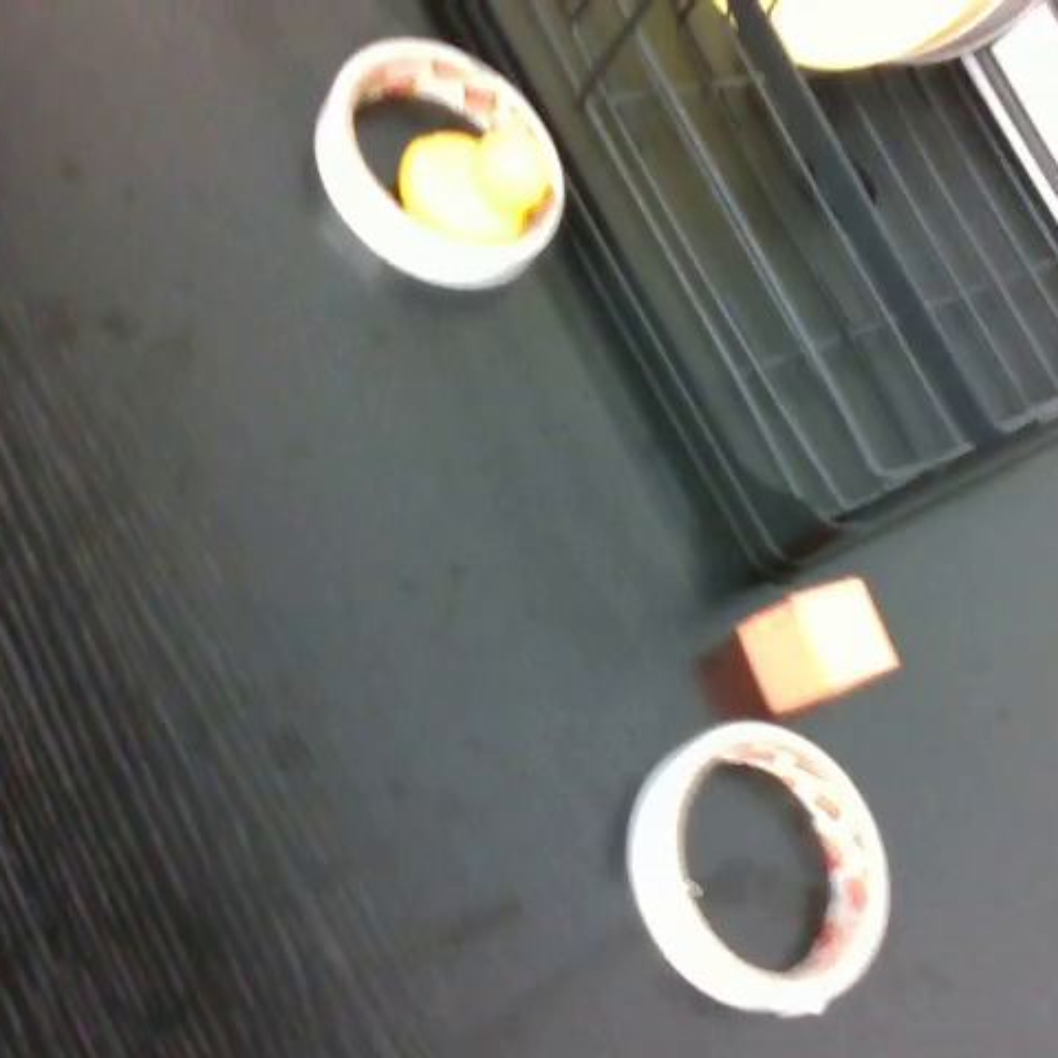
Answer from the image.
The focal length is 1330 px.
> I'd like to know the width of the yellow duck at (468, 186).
5.5 centimetres
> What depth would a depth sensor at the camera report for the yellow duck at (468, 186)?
49.4 centimetres
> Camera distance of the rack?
61.7 centimetres
